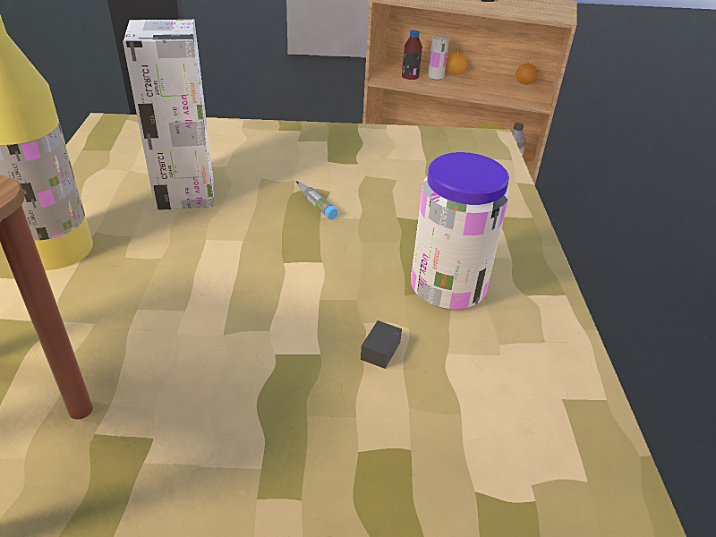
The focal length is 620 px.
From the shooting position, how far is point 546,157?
2695mm

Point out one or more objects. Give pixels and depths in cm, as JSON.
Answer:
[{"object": "block", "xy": [380, 344], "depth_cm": 57.6}, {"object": "marker", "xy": [319, 201], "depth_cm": 77.0}, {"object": "box", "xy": [170, 111], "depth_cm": 68.8}, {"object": "jar", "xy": [458, 229], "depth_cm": 57.6}]

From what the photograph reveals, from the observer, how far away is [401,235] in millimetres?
745

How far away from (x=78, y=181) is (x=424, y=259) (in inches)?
19.06

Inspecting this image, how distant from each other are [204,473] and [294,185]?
1.430 feet

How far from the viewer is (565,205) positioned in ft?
7.854

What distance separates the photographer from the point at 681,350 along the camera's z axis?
1.805 m

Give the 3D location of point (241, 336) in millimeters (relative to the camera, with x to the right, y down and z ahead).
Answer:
(-114, 67, 602)

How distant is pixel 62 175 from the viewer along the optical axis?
62.3cm

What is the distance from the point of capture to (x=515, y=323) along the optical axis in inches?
24.96

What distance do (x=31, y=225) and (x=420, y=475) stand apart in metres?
0.457

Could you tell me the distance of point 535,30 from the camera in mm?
1946

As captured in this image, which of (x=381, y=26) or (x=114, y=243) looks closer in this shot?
(x=114, y=243)

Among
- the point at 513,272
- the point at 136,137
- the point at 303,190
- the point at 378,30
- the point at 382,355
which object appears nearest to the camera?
the point at 382,355

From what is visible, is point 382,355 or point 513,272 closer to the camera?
point 382,355

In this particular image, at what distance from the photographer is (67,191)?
2.085 ft

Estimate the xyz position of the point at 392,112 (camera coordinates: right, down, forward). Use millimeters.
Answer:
(126, -569, 2247)

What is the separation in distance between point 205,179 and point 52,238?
18.6 cm
